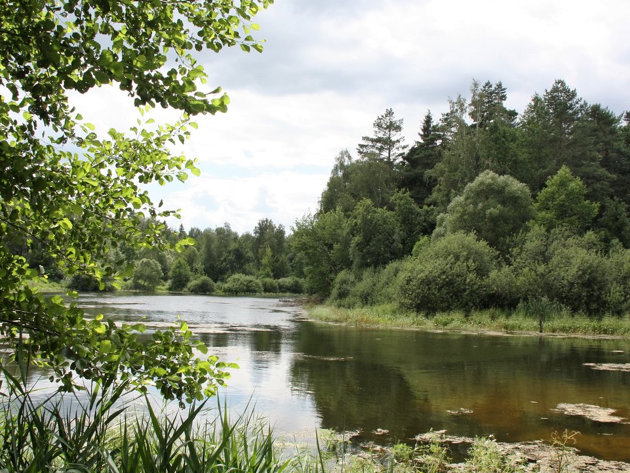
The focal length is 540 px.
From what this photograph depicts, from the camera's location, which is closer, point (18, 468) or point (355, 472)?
point (18, 468)

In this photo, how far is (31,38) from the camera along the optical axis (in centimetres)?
328

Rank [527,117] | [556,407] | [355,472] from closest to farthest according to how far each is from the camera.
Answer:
[355,472]
[556,407]
[527,117]

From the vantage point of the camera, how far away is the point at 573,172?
54598 mm

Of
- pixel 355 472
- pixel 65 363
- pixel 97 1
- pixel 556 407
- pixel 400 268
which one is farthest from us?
pixel 400 268

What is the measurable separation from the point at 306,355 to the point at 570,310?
783 inches

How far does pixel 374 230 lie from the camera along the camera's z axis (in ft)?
172

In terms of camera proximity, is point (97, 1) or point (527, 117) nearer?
point (97, 1)

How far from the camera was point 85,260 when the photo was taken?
167 inches

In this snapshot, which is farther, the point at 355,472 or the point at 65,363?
the point at 355,472

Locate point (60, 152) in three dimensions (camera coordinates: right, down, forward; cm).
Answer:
(-195, -64, 415)

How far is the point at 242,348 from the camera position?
20586mm

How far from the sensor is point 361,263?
172ft

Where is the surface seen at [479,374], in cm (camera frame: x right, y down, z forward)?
(488, 408, 1598)

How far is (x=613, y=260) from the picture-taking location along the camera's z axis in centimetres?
3353

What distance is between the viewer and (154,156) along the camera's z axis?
14.3 feet

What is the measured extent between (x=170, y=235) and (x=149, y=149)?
31.0 inches

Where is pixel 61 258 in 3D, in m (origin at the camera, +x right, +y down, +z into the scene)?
(-1.96, 0.17, 4.18)

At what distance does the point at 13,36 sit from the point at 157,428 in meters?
2.55

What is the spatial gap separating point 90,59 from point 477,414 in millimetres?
10378

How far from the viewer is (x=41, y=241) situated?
4.13 metres

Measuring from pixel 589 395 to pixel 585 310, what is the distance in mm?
21048

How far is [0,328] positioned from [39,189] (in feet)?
3.53
